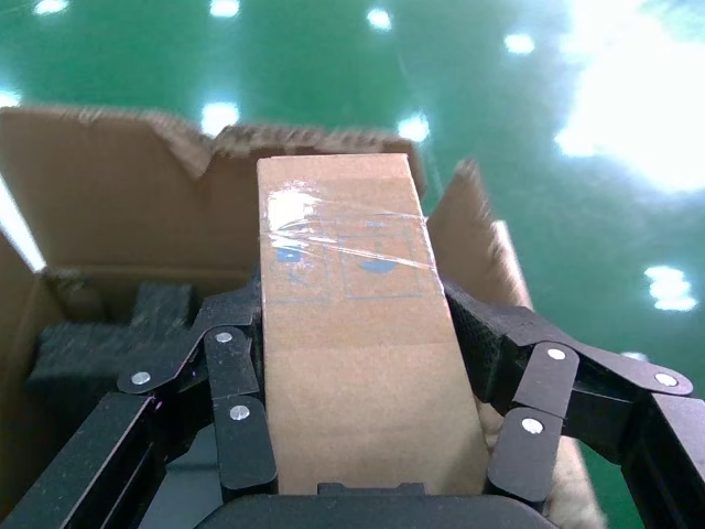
How far apart, point to point, are the surface at (436, 346) and the surface at (282, 305)? I need it in cm. Round it.
Answer: 4
the depth at the surface at (361, 349)? I need it in cm. Round it.
Answer: 12
Can you tell how far the surface at (382, 380) is from the camera? I need it in cm. Round it.
Answer: 12
I need to know which of the surface at (89, 478) and the surface at (436, 346) is farther from the camera.
Answer: surface at (436, 346)
If I'm looking through this camera, how far away is the surface at (282, 305)? I need it in cm. Round it.
Answer: 13
Camera-to-surface at (382, 273) range? I need it in cm. Round it.
Answer: 14
What depth would a depth sensor at the camera report for the surface at (590, 399)? I need it in cm. Round it.
Answer: 11
Let me check the distance from the surface at (89, 478) to the surface at (382, 273). I need it in cm. Round it.
Answer: 9
